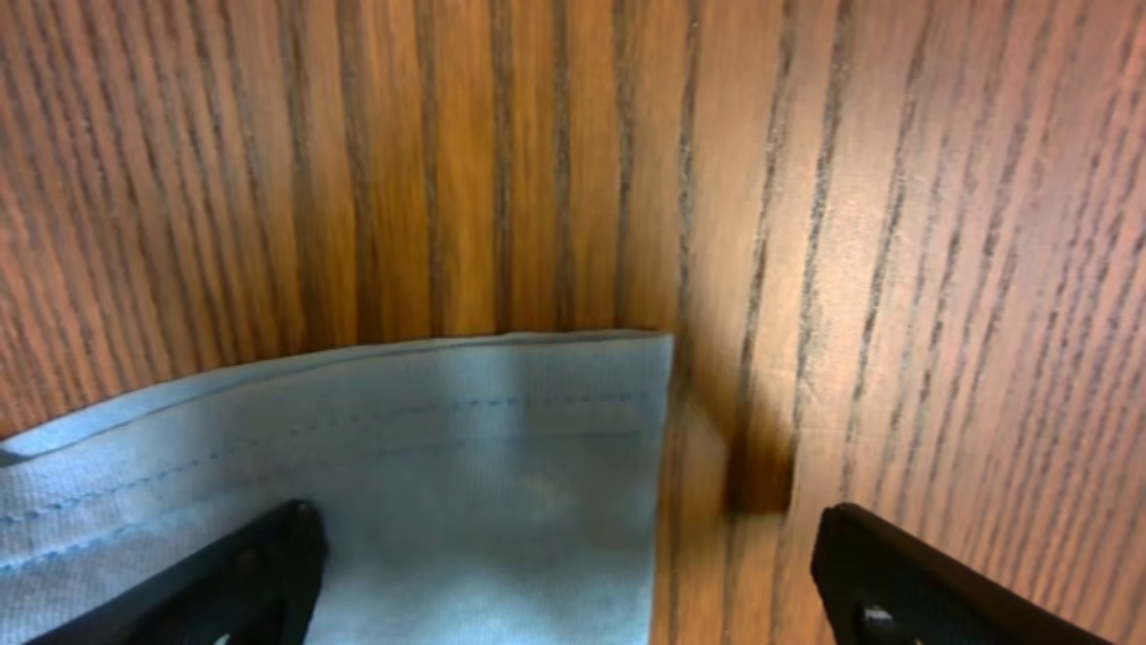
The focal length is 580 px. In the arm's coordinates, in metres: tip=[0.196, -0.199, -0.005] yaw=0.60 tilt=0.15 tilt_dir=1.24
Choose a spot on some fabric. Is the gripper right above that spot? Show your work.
Fabric: at (468, 448)
Spot straight below the gripper: (563, 511)
Offset right in the picture ≈ -0.015 m
Offset up in the picture ≈ 0.013 m
Picture right, in the arm's axes = (cos(yaw), sin(yaw)) = (cos(0.60), sin(0.60)) = (0.825, 0.565)
Picture up, in the arm's axes = (-sin(yaw), cos(yaw)) = (-0.565, 0.825)
Move = offset right × picture right + offset up × picture up = -0.015 × (0.825, 0.565) + 0.013 × (-0.565, 0.825) = (-0.020, 0.002) m
New position = tip + move = (0.196, -0.199) + (-0.020, 0.002) = (0.176, -0.197) m
Distance to move = √((-0.020)² + 0.002²) = 0.02010 m
Lined up (within 0.02 m)? 0.02010 ≥ 0.02, so no
